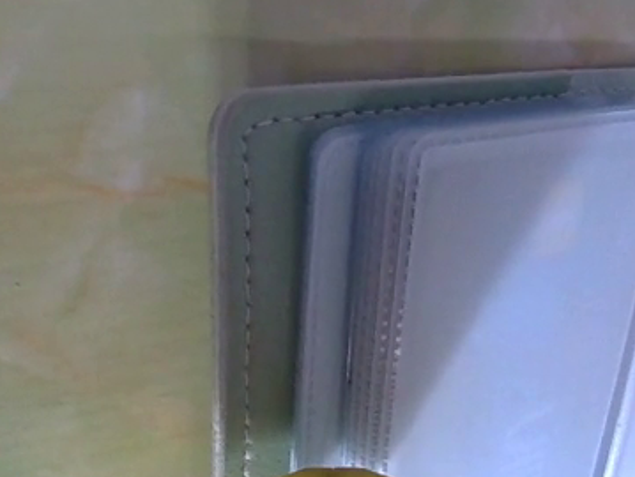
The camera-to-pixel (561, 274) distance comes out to 10.2 cm.
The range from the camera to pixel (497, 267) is 9.5 cm.
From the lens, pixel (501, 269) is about 9.5 cm away.
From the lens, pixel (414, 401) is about 9.5 cm away.
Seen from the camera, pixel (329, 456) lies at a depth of 9.8 cm.
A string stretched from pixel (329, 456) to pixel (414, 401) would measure 1.5 cm.
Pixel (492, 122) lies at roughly 8.8 cm from the camera.
